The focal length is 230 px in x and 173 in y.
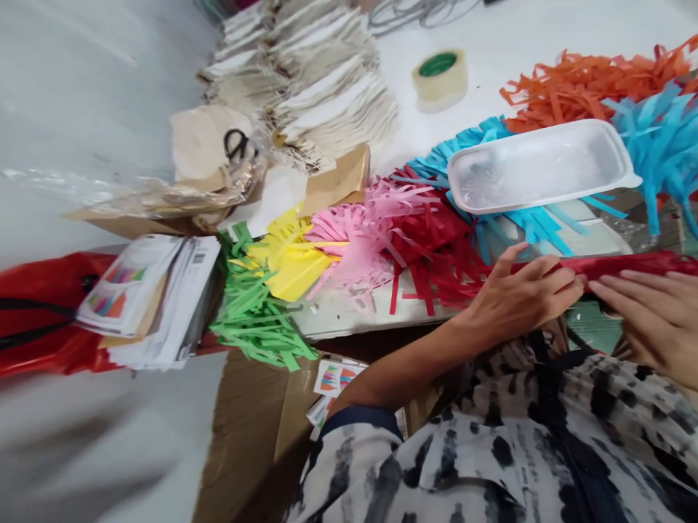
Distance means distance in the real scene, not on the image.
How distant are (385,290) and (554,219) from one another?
11.64 inches

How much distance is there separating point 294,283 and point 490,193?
374 millimetres

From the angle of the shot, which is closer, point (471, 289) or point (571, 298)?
point (571, 298)

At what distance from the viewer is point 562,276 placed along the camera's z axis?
191 millimetres

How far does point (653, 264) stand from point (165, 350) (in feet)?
2.702

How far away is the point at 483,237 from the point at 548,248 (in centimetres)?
9.1

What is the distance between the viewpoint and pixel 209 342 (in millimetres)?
633

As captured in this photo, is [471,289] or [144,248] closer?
[471,289]

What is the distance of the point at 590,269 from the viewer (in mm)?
213

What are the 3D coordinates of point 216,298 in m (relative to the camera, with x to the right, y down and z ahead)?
(-0.313, 0.122, 0.683)

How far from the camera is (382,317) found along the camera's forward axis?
37.7 cm

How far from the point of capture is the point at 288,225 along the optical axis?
55.3 centimetres

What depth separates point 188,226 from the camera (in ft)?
2.360

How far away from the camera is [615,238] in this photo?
0.212 metres

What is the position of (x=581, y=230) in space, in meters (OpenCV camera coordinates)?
(0.304, -0.055, 0.232)

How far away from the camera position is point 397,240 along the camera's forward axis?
0.332 m

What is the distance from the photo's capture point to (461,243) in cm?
30.1

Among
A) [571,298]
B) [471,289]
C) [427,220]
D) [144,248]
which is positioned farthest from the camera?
[144,248]

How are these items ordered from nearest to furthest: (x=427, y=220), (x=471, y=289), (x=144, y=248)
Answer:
(x=471, y=289) → (x=427, y=220) → (x=144, y=248)

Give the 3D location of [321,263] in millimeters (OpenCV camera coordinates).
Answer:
(-45, 5, 443)

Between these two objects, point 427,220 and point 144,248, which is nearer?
point 427,220

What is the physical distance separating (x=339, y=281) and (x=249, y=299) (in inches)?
7.09

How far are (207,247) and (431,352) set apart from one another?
0.567 metres
